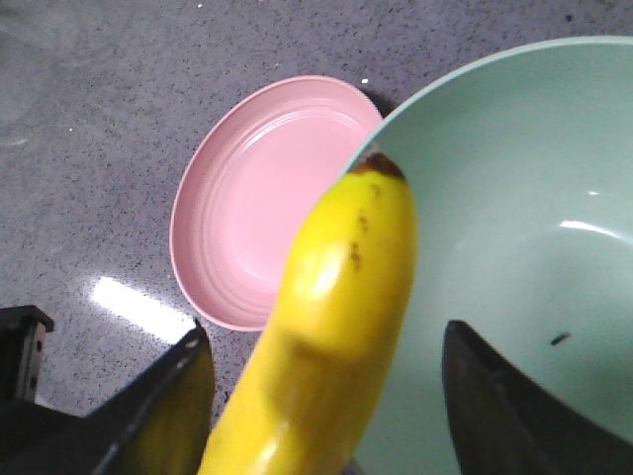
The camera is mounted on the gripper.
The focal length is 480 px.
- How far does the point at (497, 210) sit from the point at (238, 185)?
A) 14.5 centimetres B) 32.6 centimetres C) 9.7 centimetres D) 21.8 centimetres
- D
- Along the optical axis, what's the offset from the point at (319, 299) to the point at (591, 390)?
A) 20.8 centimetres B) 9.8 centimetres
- B
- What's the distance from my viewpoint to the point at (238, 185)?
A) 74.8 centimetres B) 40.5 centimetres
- B
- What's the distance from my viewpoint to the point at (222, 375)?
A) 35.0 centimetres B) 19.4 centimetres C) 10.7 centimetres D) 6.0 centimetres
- A
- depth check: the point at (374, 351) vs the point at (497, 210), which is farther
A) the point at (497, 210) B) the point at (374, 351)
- A
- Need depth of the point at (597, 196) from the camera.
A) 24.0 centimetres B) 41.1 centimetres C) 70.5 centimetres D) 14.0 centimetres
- A
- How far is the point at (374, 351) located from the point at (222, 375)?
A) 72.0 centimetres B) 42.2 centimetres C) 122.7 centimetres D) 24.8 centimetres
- D
